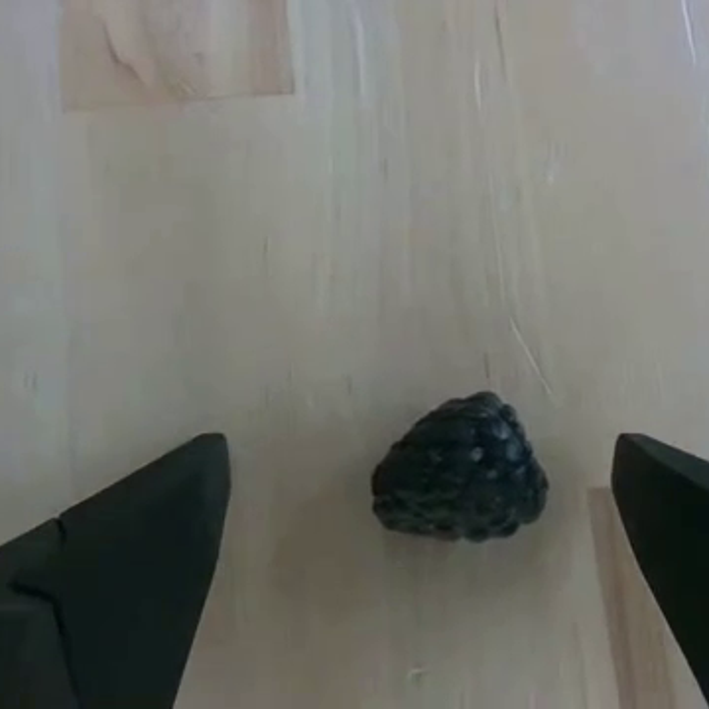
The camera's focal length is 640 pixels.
the dark brown bumpy berry range from camera: 9.7 cm
the dark brown bumpy berry lateral offset: Right: 0.3 cm
